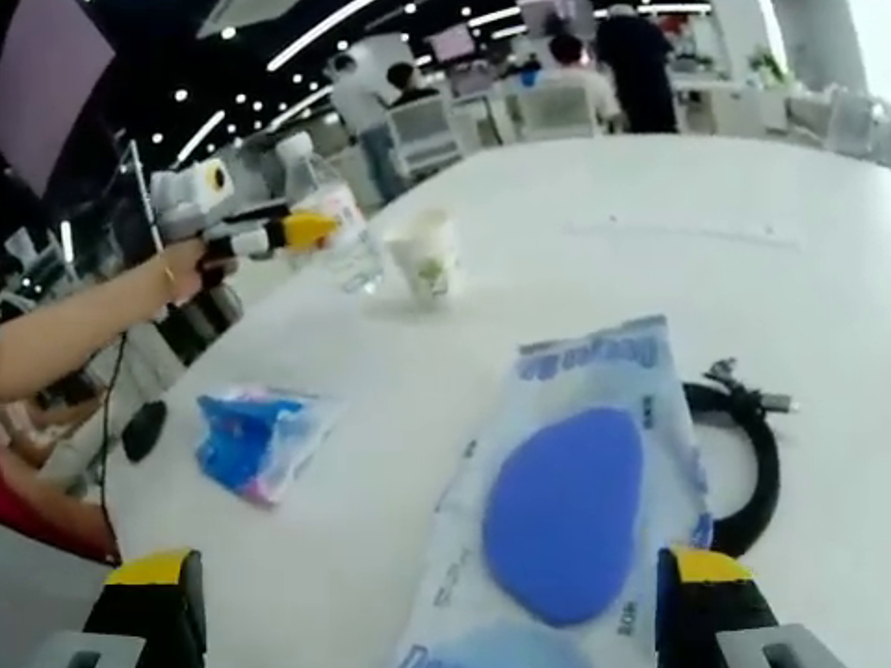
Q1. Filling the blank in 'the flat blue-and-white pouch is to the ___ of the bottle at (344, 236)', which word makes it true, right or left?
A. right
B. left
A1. A

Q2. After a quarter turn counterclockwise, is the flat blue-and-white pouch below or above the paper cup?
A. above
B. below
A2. A

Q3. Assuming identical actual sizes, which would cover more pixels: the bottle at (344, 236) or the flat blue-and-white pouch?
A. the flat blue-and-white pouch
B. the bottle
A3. A

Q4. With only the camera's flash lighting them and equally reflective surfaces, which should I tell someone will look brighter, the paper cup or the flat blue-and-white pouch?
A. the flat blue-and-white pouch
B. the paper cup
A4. A

